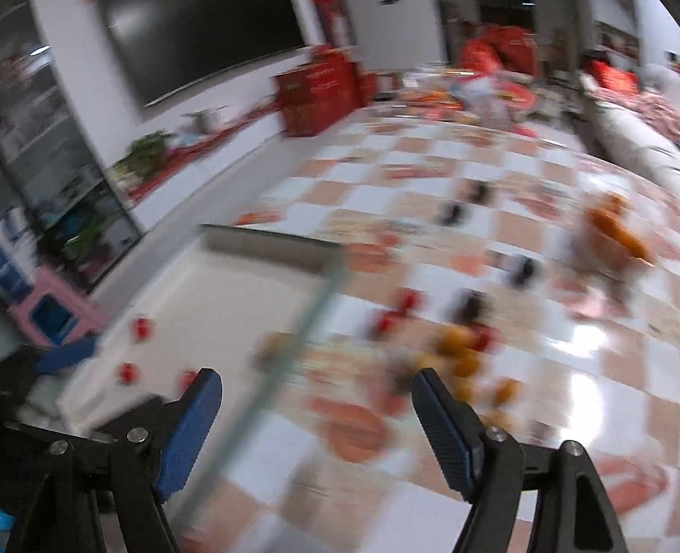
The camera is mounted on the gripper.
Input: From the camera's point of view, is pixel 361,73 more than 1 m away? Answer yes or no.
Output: yes
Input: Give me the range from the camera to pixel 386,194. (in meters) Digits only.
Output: 0.388
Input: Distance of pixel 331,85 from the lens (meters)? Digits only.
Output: 2.115
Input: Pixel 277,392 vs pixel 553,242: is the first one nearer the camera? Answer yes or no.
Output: yes
